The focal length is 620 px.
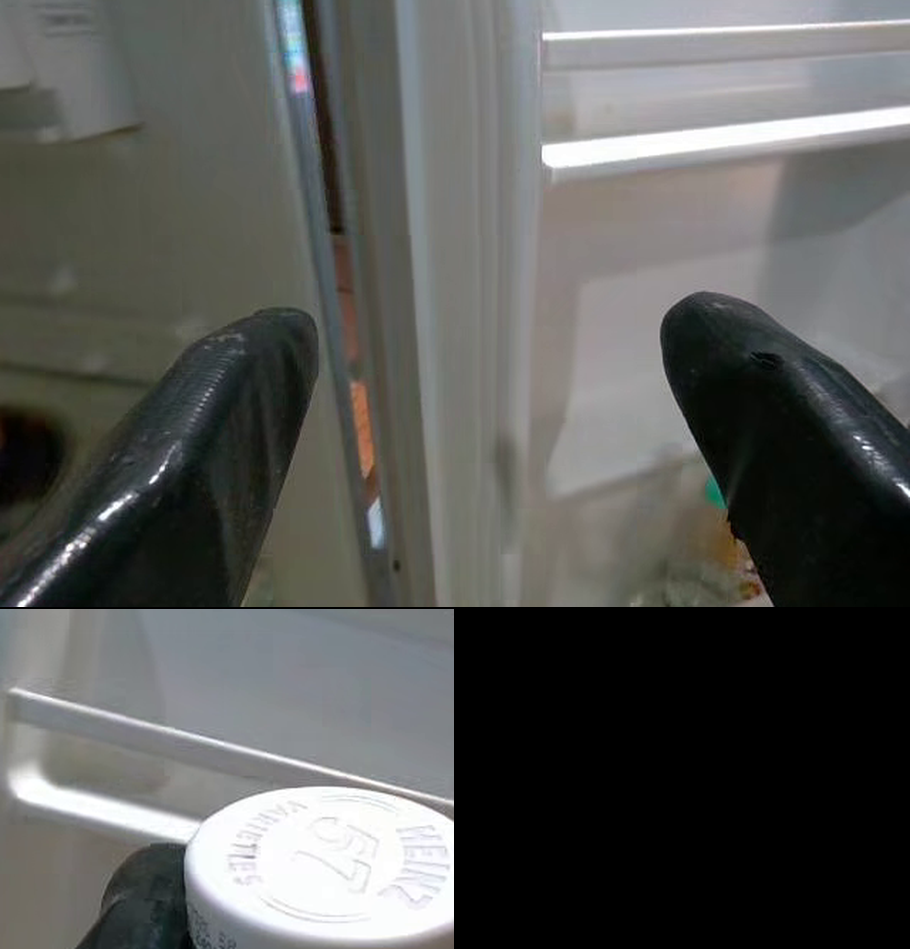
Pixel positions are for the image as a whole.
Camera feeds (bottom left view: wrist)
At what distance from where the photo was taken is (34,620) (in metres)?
0.27

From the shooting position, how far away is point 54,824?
29.5 cm

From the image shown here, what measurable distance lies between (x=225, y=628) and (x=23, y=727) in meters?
0.11

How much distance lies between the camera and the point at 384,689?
1.004ft

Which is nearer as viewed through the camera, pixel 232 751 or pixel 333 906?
pixel 333 906

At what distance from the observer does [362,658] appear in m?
0.31

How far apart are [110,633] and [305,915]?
272 millimetres

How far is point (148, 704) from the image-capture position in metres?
0.32

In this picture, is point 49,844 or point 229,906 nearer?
point 229,906

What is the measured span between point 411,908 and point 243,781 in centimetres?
20.7

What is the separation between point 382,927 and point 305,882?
11 mm

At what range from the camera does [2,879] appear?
11.56 inches

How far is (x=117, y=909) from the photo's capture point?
0.07 metres

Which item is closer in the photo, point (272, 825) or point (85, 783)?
point (272, 825)

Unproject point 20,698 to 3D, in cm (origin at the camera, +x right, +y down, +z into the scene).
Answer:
(-8.7, -3.3, 27.2)

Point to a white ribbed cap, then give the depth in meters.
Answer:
(337, 900), 0.065 meters

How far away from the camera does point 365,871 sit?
70 millimetres

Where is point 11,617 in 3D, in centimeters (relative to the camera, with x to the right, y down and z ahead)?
(-8.6, -6.4, 26.3)
